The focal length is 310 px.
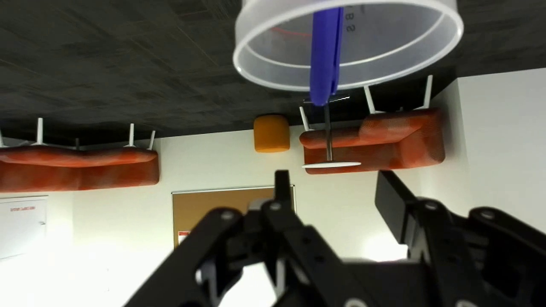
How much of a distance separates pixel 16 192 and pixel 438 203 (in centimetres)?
527.7

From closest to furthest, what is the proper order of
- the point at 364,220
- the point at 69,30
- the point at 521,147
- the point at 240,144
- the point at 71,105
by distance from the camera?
the point at 69,30, the point at 521,147, the point at 71,105, the point at 364,220, the point at 240,144

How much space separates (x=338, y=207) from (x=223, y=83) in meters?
2.594

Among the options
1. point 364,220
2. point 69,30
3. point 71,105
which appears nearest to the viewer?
point 69,30

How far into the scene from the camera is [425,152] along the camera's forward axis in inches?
130.69

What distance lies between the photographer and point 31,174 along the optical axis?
4.229 m

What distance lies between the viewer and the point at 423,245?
9.7 cm

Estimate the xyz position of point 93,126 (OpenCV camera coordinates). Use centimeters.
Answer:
(-250.9, -37.8, 432.9)

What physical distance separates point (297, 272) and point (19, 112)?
14.314 feet

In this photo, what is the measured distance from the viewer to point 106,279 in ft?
16.152

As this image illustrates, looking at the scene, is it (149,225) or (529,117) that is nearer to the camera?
(529,117)

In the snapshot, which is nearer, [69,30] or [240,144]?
[69,30]

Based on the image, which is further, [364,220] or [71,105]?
[364,220]

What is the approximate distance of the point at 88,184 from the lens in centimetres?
487.6

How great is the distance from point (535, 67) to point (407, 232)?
11.975 feet

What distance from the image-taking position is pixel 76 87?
2.729 m

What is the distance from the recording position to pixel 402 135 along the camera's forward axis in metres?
3.451

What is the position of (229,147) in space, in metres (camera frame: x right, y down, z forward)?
(-0.716, -0.101, 4.870)

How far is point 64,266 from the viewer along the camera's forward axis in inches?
194.80

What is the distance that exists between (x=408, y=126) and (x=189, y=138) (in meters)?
3.245

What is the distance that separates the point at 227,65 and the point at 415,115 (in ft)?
6.850

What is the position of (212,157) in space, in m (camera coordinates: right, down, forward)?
(-0.987, 0.059, 4.899)

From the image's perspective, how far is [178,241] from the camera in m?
4.866
